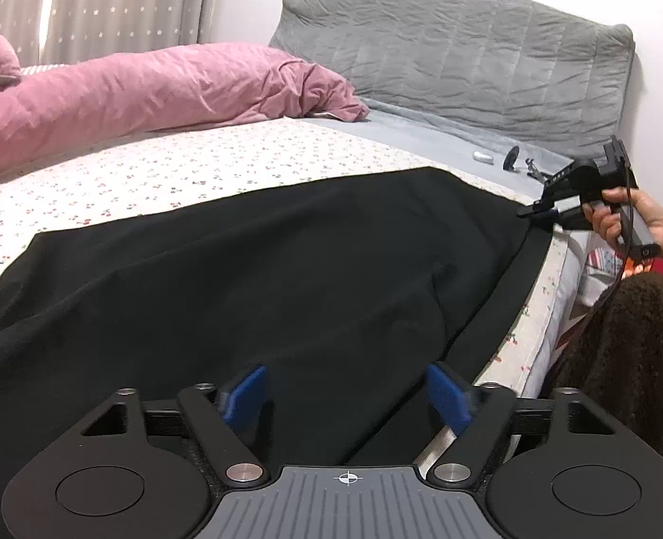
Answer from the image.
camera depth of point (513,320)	226 mm
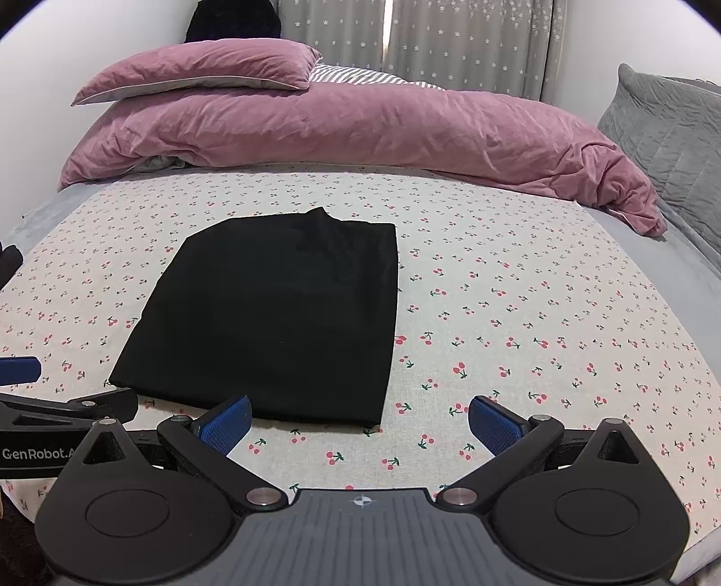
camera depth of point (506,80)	1709 mm
